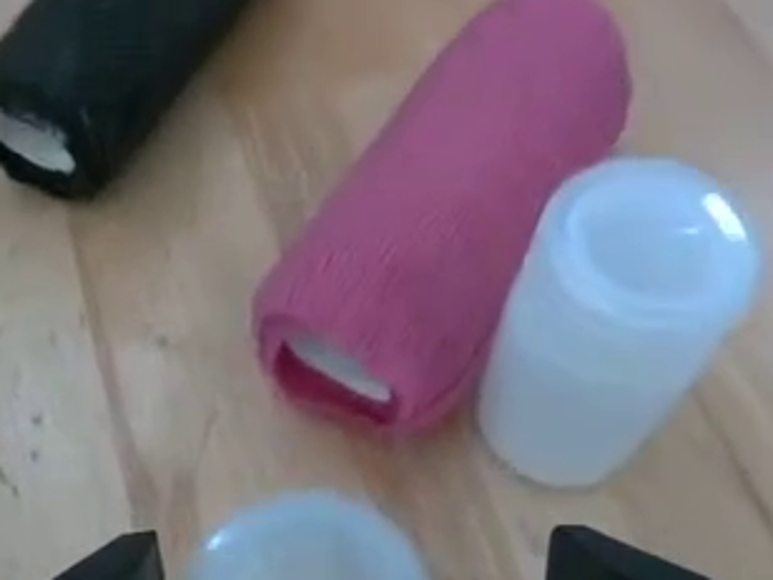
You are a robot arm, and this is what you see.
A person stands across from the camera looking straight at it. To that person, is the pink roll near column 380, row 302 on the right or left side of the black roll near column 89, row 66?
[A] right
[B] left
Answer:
[B]
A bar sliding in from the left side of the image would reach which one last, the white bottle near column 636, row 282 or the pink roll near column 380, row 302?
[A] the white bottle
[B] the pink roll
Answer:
[A]
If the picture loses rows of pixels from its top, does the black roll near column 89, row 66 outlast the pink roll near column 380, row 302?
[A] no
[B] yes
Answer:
[A]
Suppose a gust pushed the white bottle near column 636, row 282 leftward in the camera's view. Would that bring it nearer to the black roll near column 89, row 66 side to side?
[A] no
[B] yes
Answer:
[B]
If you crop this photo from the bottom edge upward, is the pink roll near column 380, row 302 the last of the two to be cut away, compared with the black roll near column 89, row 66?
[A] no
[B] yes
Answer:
[A]
